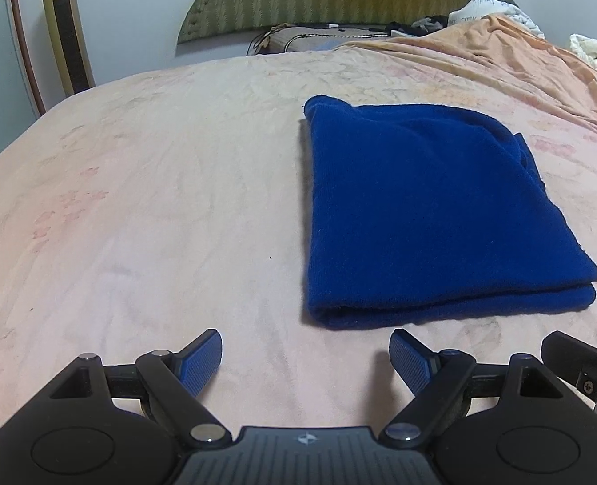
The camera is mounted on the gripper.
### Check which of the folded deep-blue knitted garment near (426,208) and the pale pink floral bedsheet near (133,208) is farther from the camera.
The pale pink floral bedsheet is the more distant one.

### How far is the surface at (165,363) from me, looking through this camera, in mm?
About 93 mm from the camera.

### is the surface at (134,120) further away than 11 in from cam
yes

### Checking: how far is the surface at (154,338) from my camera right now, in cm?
The camera is 16.7 cm from the surface at (154,338).

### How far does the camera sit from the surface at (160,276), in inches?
That's 7.9 in.

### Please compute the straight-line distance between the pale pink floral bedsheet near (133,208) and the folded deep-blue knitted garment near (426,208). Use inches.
Around 9.0 in, point to point.

